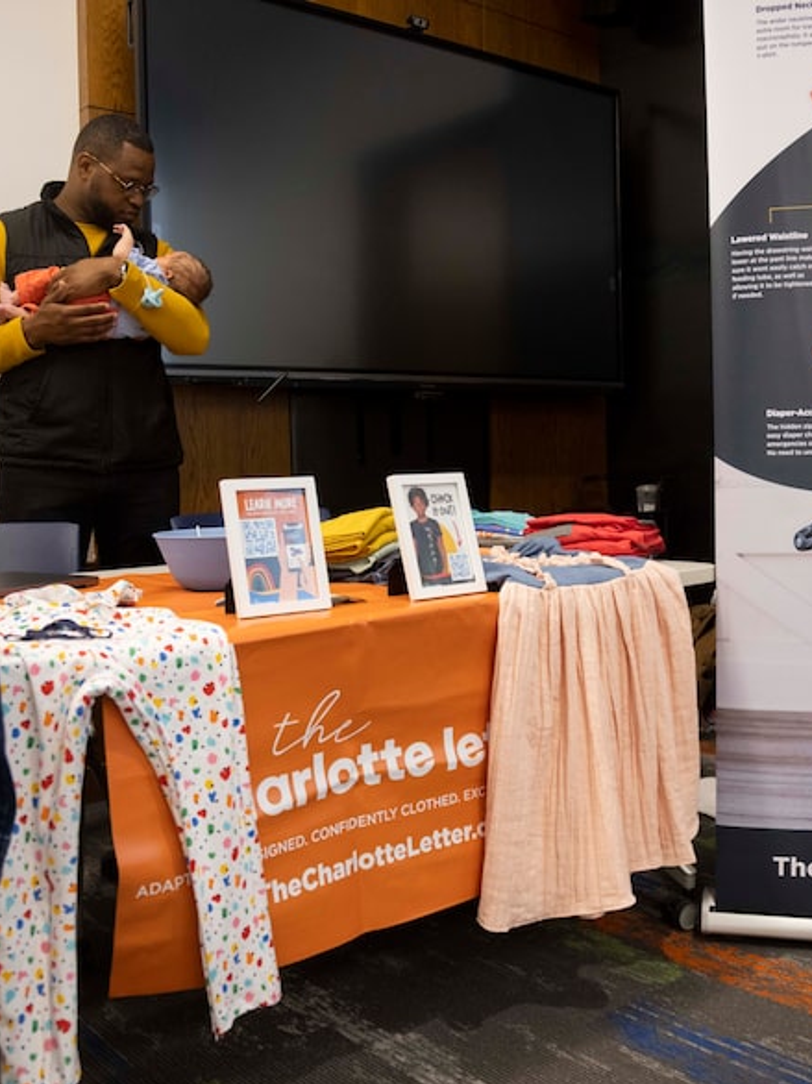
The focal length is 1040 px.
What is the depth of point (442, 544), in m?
1.736
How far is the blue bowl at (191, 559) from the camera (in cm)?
171.2
